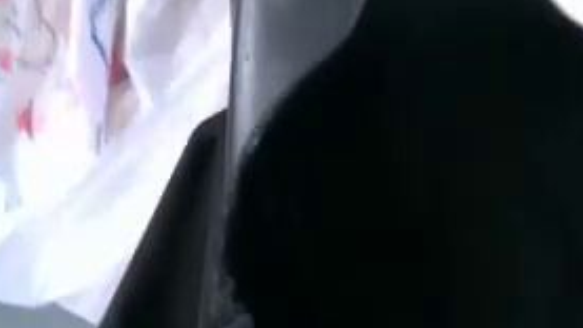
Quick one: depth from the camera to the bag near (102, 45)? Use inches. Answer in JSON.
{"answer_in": 14.8}
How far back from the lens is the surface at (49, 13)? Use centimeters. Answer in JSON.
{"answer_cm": 37.4}
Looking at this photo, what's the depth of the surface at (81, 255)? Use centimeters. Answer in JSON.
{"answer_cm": 29.1}
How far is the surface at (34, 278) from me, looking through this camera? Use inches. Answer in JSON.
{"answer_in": 11.7}
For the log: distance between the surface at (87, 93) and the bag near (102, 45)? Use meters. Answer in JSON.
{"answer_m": 0.028}
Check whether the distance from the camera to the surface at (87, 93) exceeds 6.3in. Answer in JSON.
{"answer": true}
